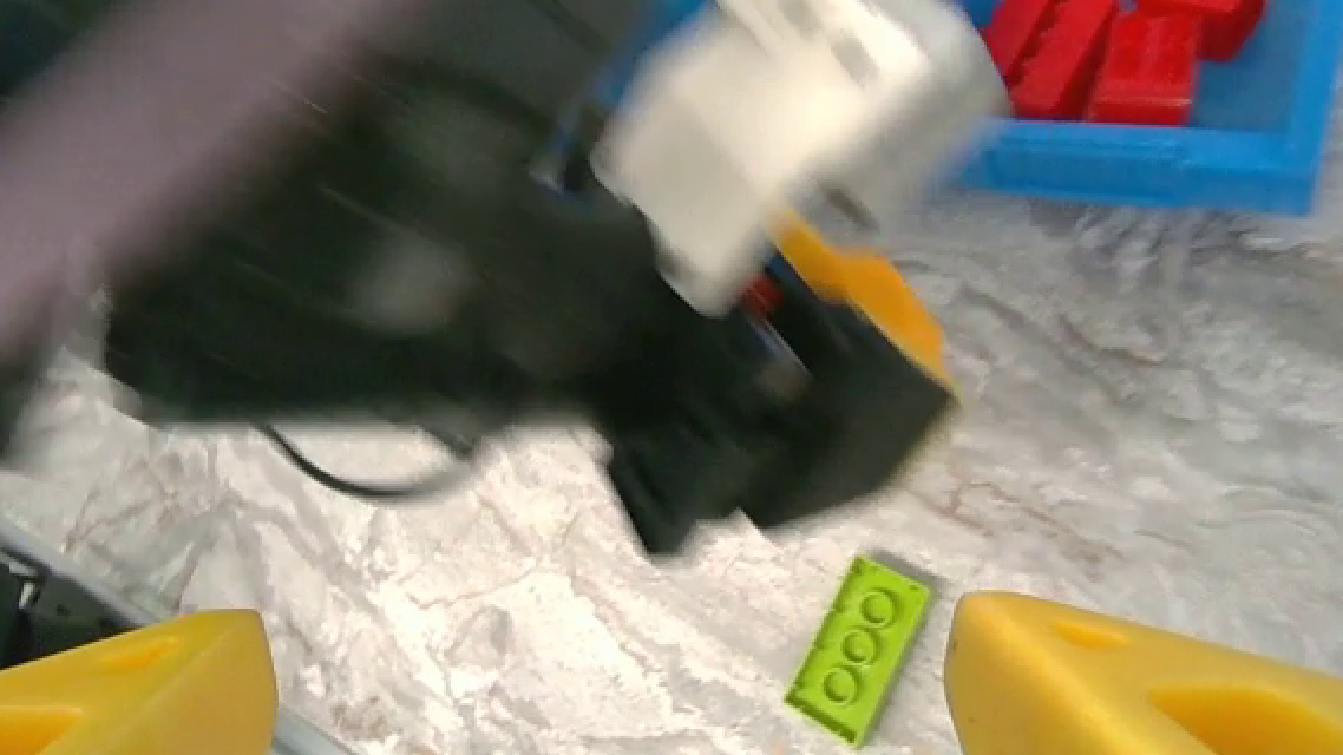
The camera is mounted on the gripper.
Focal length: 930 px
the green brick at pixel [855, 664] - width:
34 millimetres
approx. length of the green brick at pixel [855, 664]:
62 millimetres
